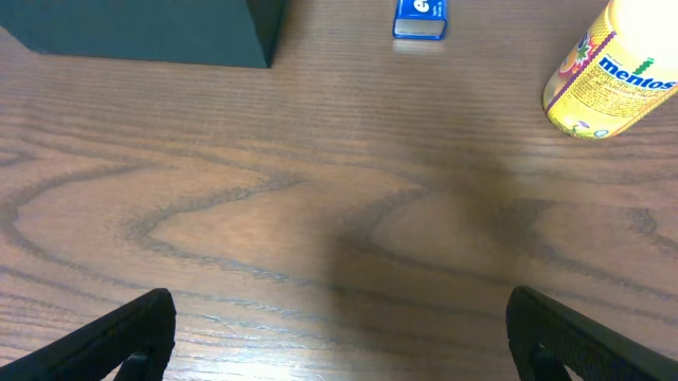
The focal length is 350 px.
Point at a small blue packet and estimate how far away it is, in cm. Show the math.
Pixel: (420, 22)
Edges: (394, 20), (446, 20)
Span in pixels = 446 - 394 = 52 px
Actual span ≈ 3.7 cm
Distance from the camera = focal length × actual span / span in pixels = 350 × 3.7 / 52 = 24.9 cm
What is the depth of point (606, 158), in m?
0.221
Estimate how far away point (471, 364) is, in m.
0.180
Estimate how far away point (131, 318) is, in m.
0.079
